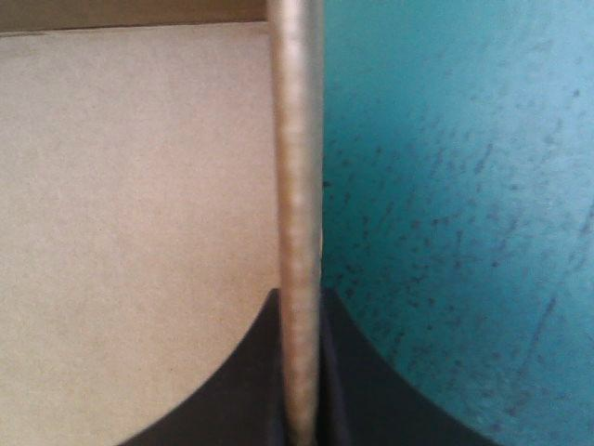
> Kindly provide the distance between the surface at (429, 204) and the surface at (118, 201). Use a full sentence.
The estimated distance from the surface at (118, 201) to the surface at (429, 204) is 0.140 meters.
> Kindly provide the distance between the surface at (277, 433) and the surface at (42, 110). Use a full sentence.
The estimated distance from the surface at (42, 110) to the surface at (277, 433) is 0.176 meters.
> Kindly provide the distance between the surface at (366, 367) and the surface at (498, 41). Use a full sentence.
The estimated distance from the surface at (498, 41) to the surface at (366, 367) is 0.187 meters.
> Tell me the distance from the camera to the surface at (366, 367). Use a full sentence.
The surface at (366, 367) is at a depth of 0.082 meters.
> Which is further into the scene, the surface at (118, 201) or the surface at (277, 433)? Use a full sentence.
Out of the surface at (118, 201) and the surface at (277, 433), the one further from the camera is the surface at (118, 201).
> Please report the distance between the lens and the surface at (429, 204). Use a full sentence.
The surface at (429, 204) lies at roughly 0.220 meters from the camera.
